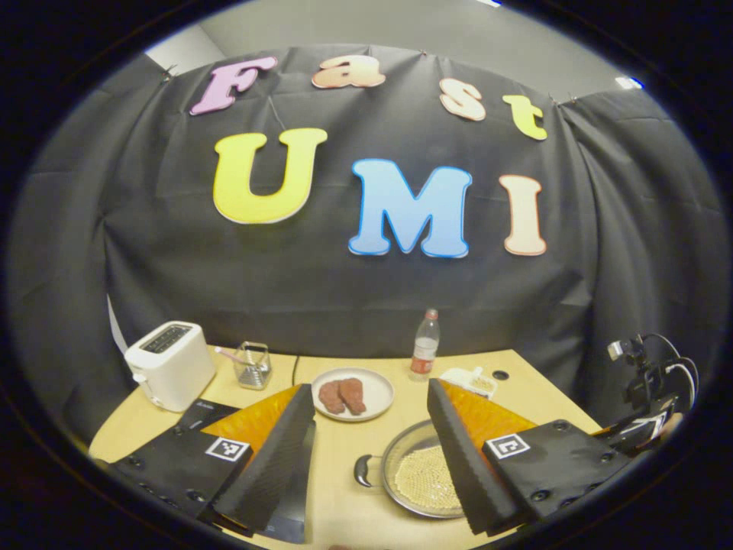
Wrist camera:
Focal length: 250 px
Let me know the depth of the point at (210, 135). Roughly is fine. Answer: around 55 centimeters
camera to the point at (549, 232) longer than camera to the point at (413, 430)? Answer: yes
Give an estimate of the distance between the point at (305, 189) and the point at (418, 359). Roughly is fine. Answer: around 62 centimeters
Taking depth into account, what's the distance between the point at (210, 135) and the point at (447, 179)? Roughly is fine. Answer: around 78 centimeters
